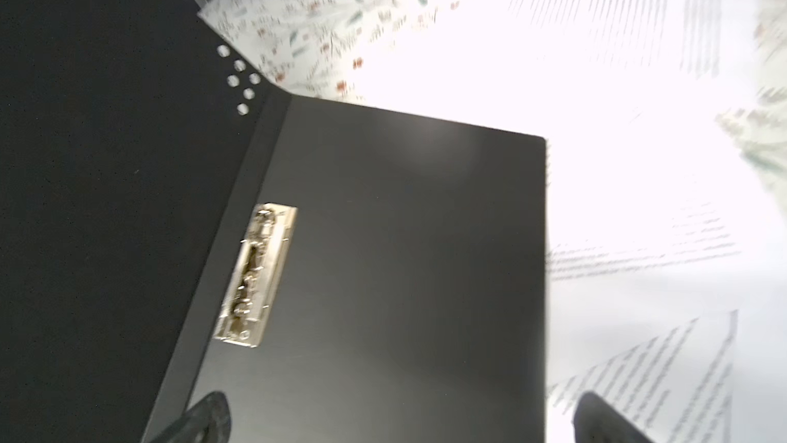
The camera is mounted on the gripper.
Query: Suppose the metal clip were carried across to the other side of the gripper. Would the gripper then be to the left of it, as the camera sees it?
Result: Yes
Query: Would moving the black folder leftward in the camera view bring it horizontally closer to the metal clip?
Result: No
Query: Using top-left origin pixel coordinates, which of the black folder or the metal clip has the minimum vertical coordinate?
Result: The black folder
Query: As a diptych made by cutting this image in two, which panel shows the black folder, left or right?
Result: Left
